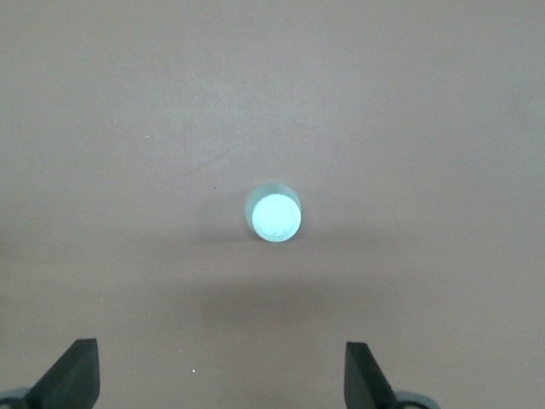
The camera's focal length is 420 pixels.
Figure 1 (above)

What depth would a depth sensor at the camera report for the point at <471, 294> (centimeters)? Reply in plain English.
That's 59 centimetres.

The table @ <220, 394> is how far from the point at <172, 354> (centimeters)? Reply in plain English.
9 centimetres

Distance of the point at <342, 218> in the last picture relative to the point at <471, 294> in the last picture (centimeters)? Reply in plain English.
Somewhere around 21 centimetres.

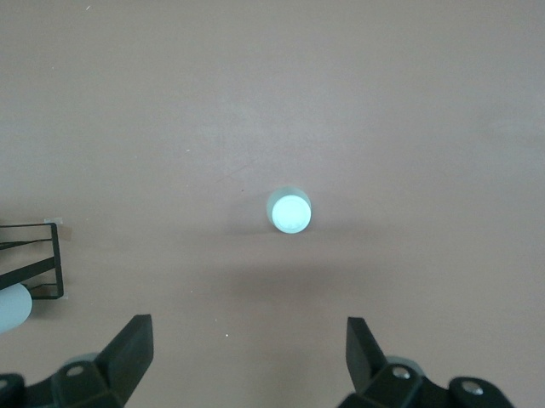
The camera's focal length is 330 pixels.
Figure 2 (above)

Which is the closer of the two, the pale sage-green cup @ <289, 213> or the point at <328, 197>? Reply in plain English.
The closer one is the pale sage-green cup @ <289, 213>.

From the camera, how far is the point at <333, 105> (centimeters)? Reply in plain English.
Approximately 54 centimetres.

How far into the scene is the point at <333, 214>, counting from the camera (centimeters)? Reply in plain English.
Depth: 56 centimetres.

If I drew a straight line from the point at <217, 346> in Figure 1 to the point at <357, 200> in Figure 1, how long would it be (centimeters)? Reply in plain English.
Roughly 28 centimetres in a straight line.

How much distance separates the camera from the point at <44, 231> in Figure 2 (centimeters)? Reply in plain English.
That's 56 centimetres.

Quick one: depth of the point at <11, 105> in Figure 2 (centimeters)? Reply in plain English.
That's 54 centimetres.

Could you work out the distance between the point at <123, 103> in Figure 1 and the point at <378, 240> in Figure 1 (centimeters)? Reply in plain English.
Straight line: 39 centimetres.

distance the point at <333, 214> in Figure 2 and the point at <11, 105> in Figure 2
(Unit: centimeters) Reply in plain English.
Best guess: 56 centimetres.

